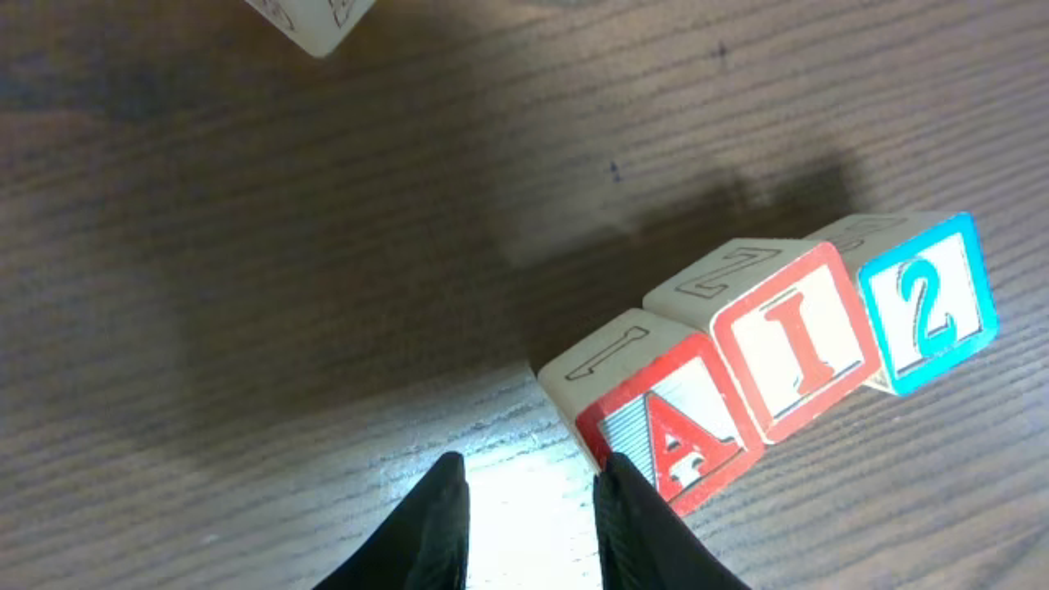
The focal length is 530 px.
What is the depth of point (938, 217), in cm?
11.0
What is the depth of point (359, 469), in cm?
11.5
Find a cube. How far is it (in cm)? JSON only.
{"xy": [640, 387], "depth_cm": 9.5}
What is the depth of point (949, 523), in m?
0.157
